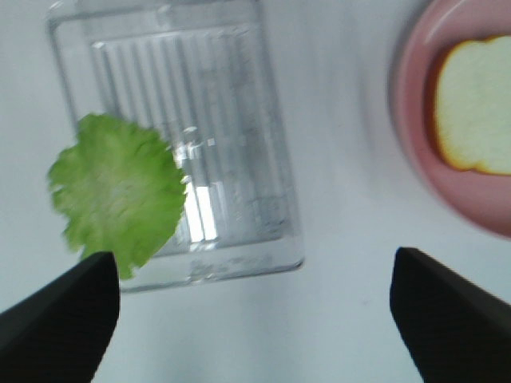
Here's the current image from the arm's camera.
[INFO] required lateral move for the plate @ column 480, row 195: Right
[INFO] the plate along-axis offset from the jaw tips: 0.18 m
